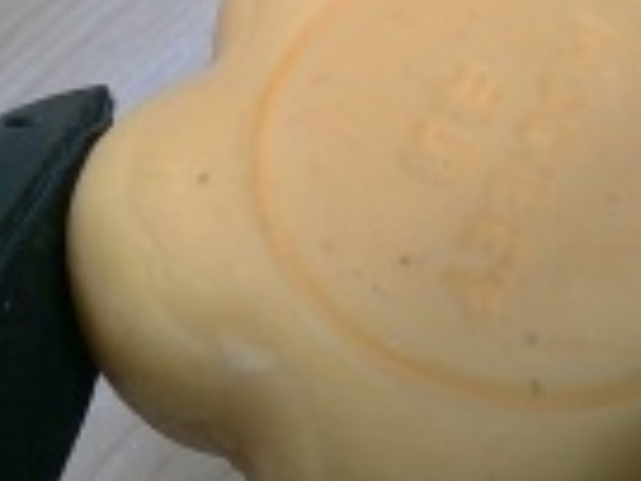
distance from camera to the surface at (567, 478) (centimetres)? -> Roughly 6.4 centimetres.
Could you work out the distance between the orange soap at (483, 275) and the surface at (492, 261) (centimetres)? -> ~0.1 centimetres
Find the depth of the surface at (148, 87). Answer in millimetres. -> Close to 179 millimetres.
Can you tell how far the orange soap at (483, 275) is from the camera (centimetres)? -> 6.7 centimetres or so.
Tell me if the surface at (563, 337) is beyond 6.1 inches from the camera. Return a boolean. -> False
